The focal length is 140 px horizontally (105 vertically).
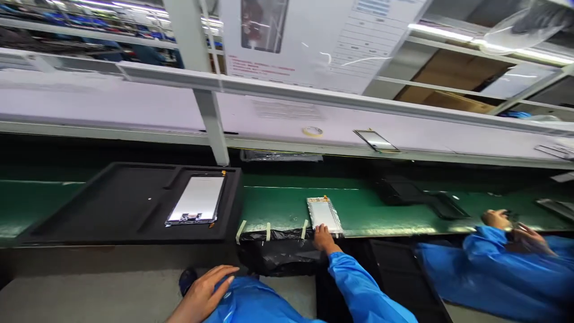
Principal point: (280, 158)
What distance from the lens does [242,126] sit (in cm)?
64.5

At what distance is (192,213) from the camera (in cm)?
135.5

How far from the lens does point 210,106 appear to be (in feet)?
1.133

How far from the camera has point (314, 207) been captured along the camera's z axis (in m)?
0.777

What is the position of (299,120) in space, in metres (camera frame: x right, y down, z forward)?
(0.103, -0.270, 0.755)

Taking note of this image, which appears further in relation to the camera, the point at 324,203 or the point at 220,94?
the point at 324,203

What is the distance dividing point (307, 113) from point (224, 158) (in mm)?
561

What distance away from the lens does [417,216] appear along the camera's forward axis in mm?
876

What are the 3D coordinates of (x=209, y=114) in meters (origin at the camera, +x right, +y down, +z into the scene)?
(-0.186, -0.154, 0.364)

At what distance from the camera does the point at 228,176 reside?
0.525 metres

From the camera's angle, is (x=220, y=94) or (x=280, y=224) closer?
(x=220, y=94)

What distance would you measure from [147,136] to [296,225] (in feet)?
2.729

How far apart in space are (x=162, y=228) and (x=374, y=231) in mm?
946

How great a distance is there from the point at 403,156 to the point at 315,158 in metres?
0.506

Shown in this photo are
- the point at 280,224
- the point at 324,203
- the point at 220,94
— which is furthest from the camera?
the point at 324,203

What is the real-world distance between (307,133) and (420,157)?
54.6 centimetres

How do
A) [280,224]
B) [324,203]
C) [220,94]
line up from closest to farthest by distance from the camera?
[220,94] < [280,224] < [324,203]

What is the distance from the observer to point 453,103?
1820 millimetres

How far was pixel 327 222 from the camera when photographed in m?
0.720

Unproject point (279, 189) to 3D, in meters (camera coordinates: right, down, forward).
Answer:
(-0.008, 0.256, 0.873)

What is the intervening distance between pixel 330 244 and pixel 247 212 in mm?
420

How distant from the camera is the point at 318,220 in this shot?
0.720 metres
